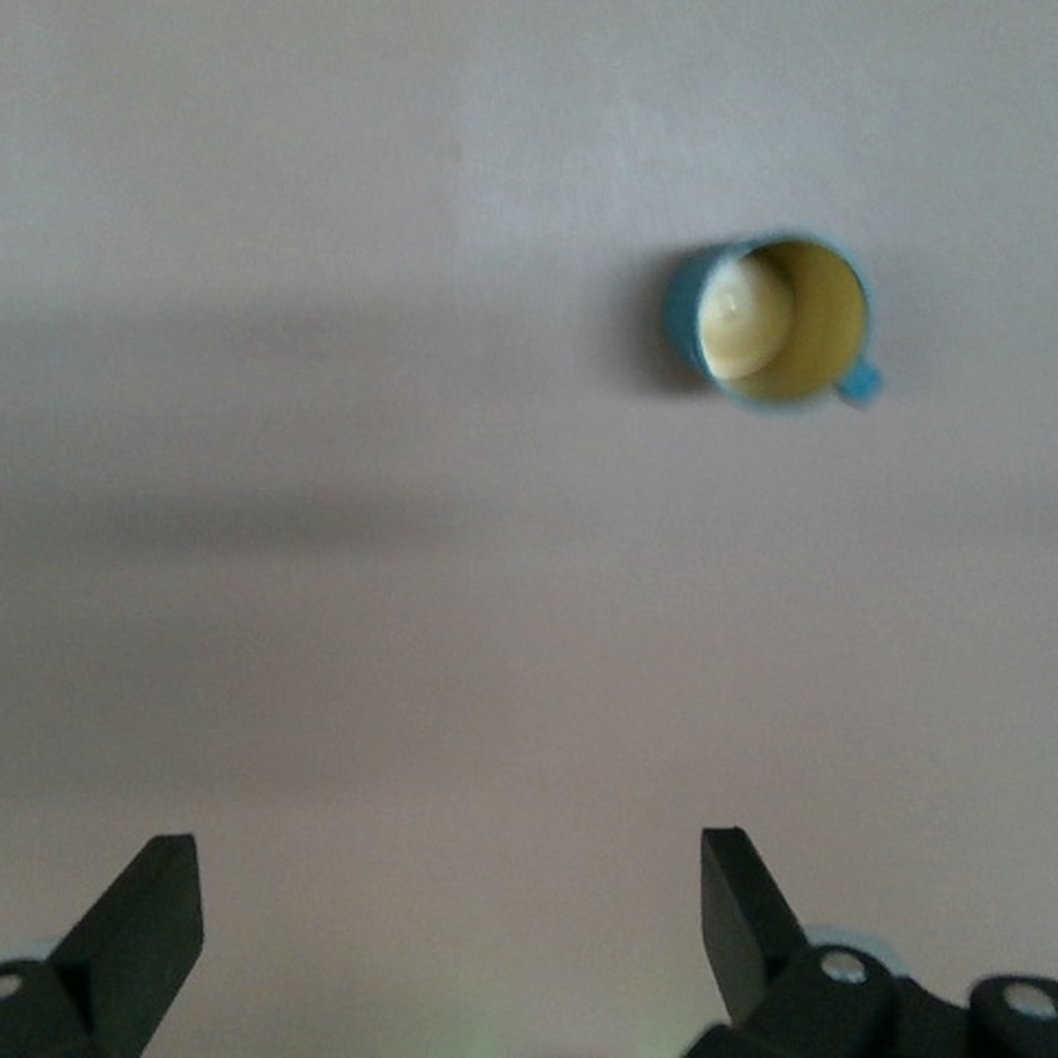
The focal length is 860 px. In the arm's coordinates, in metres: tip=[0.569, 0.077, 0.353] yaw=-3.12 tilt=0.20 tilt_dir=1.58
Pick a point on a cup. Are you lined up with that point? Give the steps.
Cup: pixel (765, 314)
Spot straight below the gripper: (486, 450)
Error right in the picture ≈ 0.158 m
Error up in the picture ≈ 0.076 m
Picture right, in the arm's axes = (cos(yaw), sin(yaw)) = (cos(-3.12), sin(-3.12)) = (-1.000, -0.022)
Picture up, in the arm's axes = (-sin(yaw), cos(yaw)) = (0.022, -1.000)
Move = error right × picture right + error up × picture up = 0.158 × (-1.000, -0.022) + 0.076 × (0.022, -1.000) = (-0.156, -0.079) m
Goal = tip + move = (0.569, 0.077) + (-0.156, -0.079) = (0.413, -0.002) m
Distance to move = √((-0.156)² + (-0.079)²) = 0.175 m
Lined up (within 0.02 m)? 0.175 ≥ 0.02, so no
